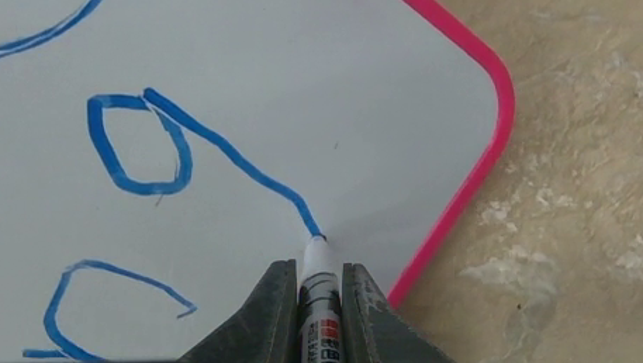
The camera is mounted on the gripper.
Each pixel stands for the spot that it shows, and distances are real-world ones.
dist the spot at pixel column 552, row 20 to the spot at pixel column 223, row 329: 174 millimeters.
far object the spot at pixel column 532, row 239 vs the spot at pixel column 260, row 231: The spot at pixel column 532, row 239.
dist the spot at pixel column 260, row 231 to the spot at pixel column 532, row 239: 96 millimeters.
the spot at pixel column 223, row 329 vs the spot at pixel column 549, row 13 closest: The spot at pixel column 223, row 329.
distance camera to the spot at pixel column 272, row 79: 158 millimeters.
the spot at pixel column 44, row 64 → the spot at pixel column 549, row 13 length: 168 millimeters.
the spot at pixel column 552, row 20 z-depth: 216 millimeters.
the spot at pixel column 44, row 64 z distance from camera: 139 millimeters.
